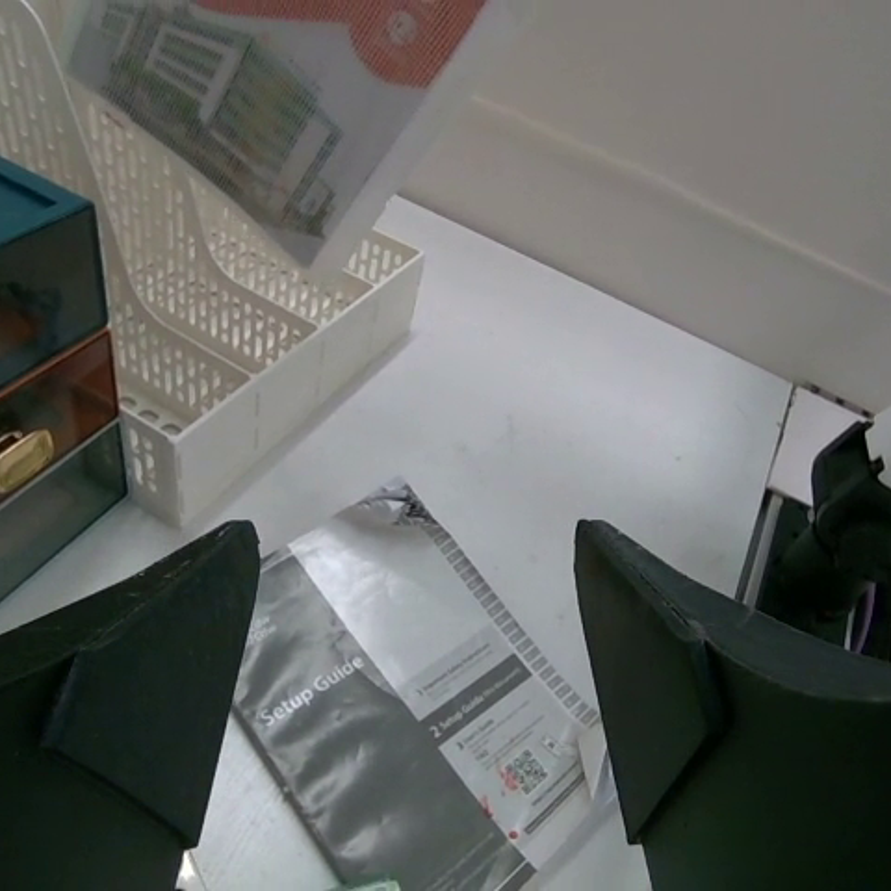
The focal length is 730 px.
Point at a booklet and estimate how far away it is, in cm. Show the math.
Position in the image: (416, 728)
Edges: (286, 792), (526, 637)
Span in pixels = √((526 - 286)² + (792 - 637)²) = 286 px
Physical span ≈ 18.1 cm
Depth = focal length × physical span / span in pixels = 730 × 18.1 / 286 = 46.2 cm
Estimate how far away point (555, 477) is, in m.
0.633
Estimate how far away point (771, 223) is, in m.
0.740
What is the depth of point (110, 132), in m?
0.554
